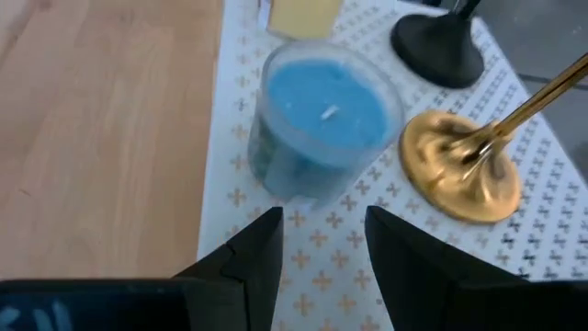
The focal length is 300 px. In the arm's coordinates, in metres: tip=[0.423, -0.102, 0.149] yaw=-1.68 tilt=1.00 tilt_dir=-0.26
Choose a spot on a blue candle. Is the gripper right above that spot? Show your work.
Blue candle: pixel (322, 124)
Spot straight below the gripper: (314, 230)
Gap right in the picture ~ -0.008 m, after correcting for the viewing angle (in raw pixels, the point is right of the landing spot)
Gap up in the picture ~ 0.019 m
Picture right, in the arm's axes = (cos(yaw), sin(yaw)) = (cos(-1.68), sin(-1.68)) = (-0.109, -0.994)
Picture up, in the arm's axes = (-sin(yaw), cos(yaw)) = (0.994, -0.109)
Move = gap right * picture right + gap up * picture up = -0.008 * (-0.109, -0.994) + 0.019 * (0.994, -0.109) = (0.020, 0.006) m
Goal = tip + move = (0.423, -0.102) + (0.020, 0.006) = (0.443, -0.096) m
Distance to move = sqrt(0.020**2 + 0.006**2) = 0.021 m
Lined up (within 0.02 m)? 0.021 >= 0.02, so no
